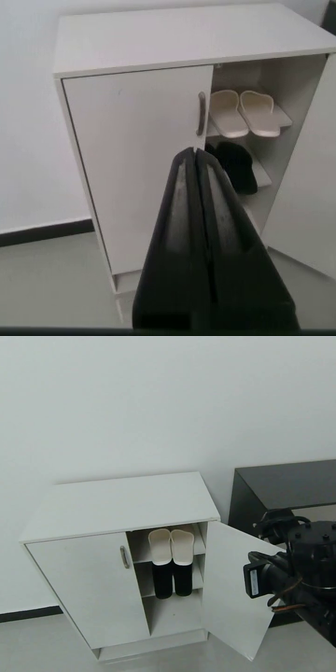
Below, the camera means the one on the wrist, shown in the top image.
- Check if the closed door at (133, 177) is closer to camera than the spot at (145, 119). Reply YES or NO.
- NO
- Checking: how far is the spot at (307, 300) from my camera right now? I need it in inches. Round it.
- From the viewpoint of this photo, the spot at (307, 300) is 36 inches away.
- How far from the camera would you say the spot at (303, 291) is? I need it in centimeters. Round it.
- The distance between the lens and the spot at (303, 291) is 92 centimeters.
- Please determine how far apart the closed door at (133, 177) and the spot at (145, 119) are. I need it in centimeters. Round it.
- distance from the closed door at (133, 177) to the spot at (145, 119) is roughly 12 centimeters
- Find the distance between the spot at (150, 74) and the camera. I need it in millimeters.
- The range from the camera to the spot at (150, 74) is 428 millimeters.
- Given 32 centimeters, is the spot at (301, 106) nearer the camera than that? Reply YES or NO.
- NO
